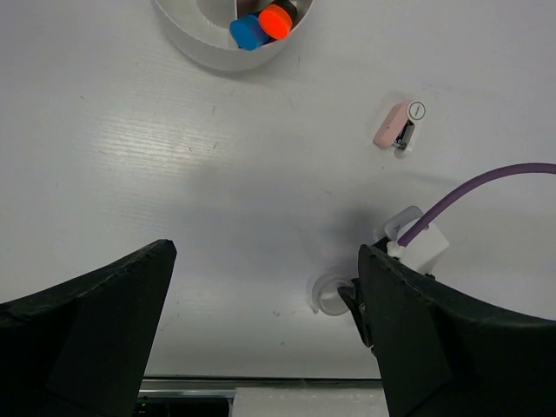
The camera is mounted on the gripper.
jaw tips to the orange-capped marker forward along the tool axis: 20.2 cm
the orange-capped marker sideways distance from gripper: Right 0.5 cm
